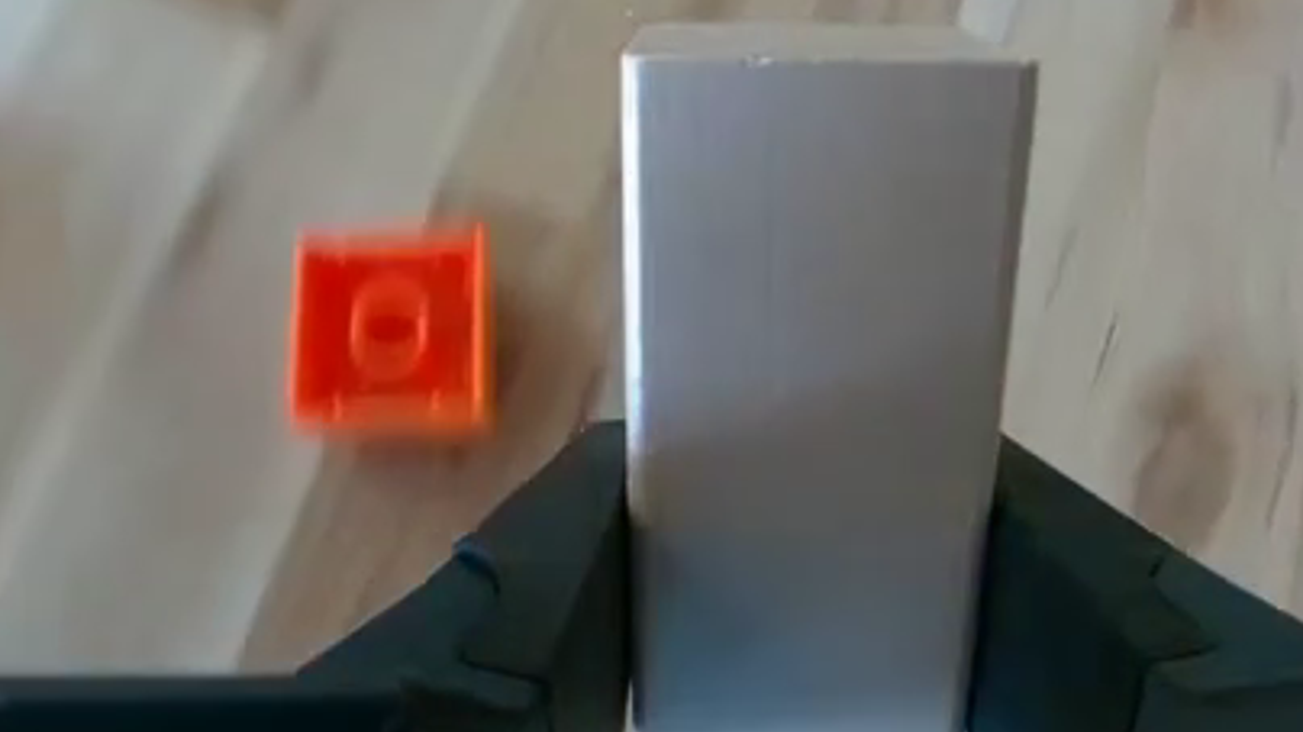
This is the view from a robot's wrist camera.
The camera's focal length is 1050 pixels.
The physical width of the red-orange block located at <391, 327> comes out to 0.034 metres.
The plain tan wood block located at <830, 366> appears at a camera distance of 0.081 metres.
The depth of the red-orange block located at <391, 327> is 0.180 metres.
